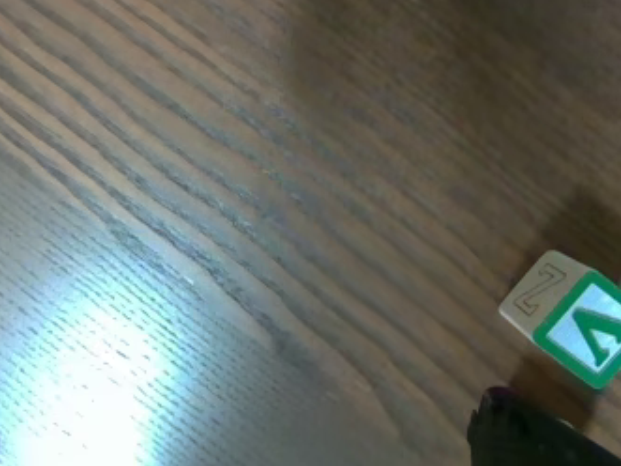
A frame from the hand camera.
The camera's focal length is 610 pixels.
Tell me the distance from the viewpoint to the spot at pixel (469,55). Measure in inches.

It's about 8.8 inches away.

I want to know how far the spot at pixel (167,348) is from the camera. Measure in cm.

About 23.7 centimeters from the camera.

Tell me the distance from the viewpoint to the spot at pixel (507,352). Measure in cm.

The depth is 24.5 centimeters.

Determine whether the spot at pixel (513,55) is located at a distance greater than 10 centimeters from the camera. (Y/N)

Y

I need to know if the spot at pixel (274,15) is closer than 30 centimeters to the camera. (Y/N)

Y

